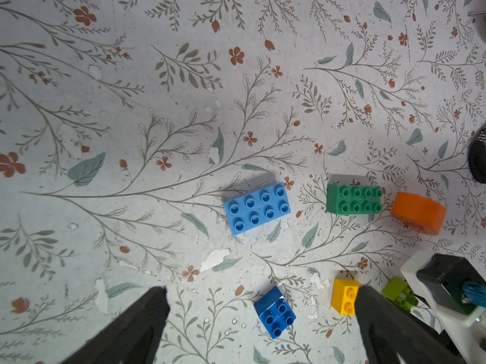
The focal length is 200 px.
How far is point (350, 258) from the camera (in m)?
0.259
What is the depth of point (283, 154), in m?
0.229
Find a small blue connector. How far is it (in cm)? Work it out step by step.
Position in the image: (275, 313)
Edge pixels: (261, 321), (288, 304)
Size in the image = √((288 − 261)² + (321 − 304)²) = 32 px
Actual size ≈ 3.1 cm
Distance from the camera = focal length × actual size / size in the image = 200 × 3.1 / 32 = 19.4 cm
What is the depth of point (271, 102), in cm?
22.3
